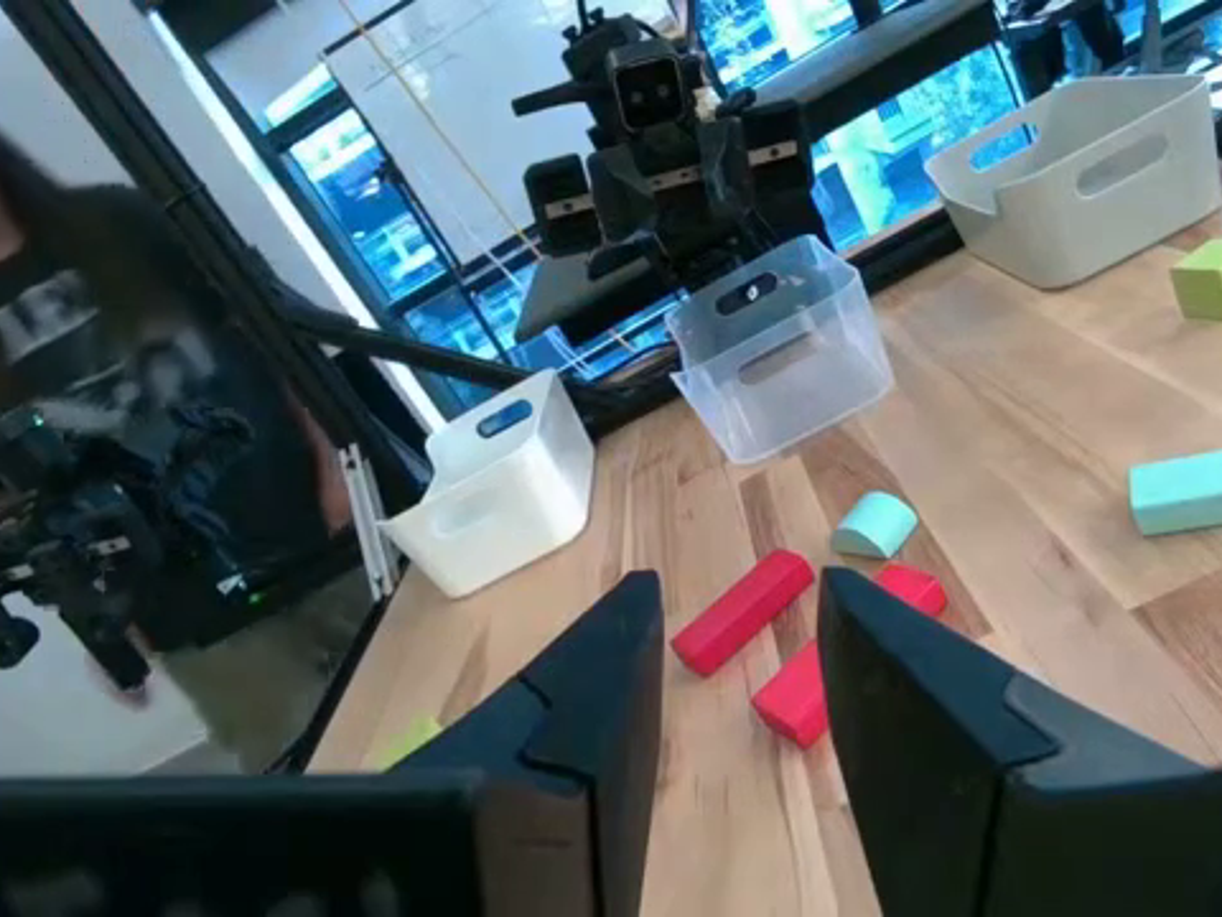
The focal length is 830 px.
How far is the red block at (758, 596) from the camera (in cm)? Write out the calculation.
True size ≈ 7.4 cm
Endpoints: (686, 661), (802, 558)
Size in pixels = sqrt((802 - 686)^2 + (661 - 558)^2) = 155 px
Depth = focal length * true size / size in pixels = 830 * 7.4 / 155 = 39.6 cm
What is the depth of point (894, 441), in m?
0.49
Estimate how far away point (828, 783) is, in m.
0.30
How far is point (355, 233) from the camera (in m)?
3.50
